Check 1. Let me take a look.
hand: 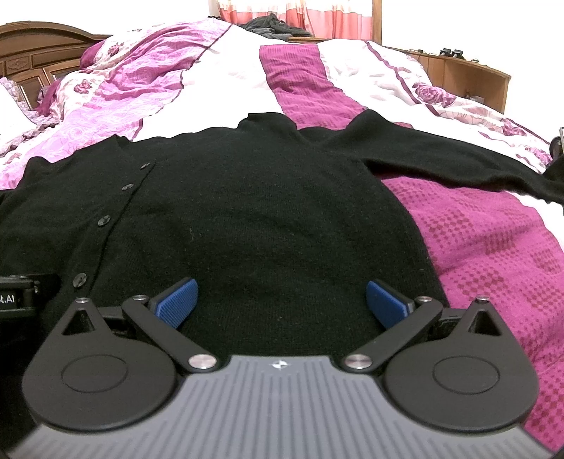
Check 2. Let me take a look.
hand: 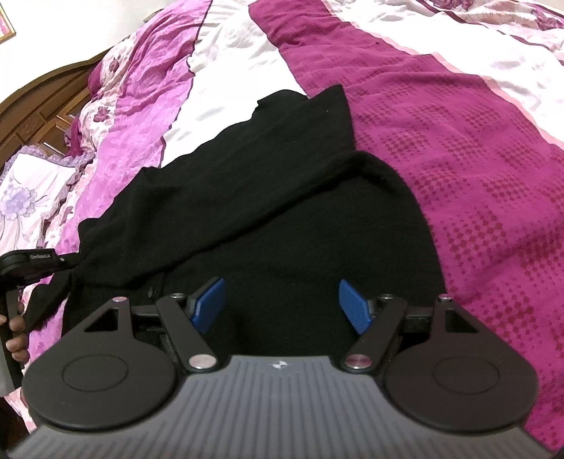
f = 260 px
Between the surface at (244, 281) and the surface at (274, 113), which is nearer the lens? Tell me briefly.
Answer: The surface at (244, 281), I think.
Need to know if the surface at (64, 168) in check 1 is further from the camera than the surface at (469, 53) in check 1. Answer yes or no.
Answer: No
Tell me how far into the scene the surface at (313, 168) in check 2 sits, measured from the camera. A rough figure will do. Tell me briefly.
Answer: Maybe 0.22 m.
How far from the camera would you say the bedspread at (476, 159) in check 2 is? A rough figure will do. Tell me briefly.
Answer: The camera is 0.17 m from the bedspread at (476, 159) in check 2.
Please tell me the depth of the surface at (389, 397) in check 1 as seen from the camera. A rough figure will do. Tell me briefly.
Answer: Around 0.04 m.
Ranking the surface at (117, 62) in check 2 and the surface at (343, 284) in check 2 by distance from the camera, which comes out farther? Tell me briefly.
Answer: The surface at (117, 62) in check 2 is the farther one.
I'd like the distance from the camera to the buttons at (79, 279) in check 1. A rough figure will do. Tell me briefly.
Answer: Roughly 0.13 m.
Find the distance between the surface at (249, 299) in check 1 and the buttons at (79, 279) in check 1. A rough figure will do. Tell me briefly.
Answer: My estimate is 0.11 m.
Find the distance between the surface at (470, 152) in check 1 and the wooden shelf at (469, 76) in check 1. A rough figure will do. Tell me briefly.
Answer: The distance is about 2.26 m.
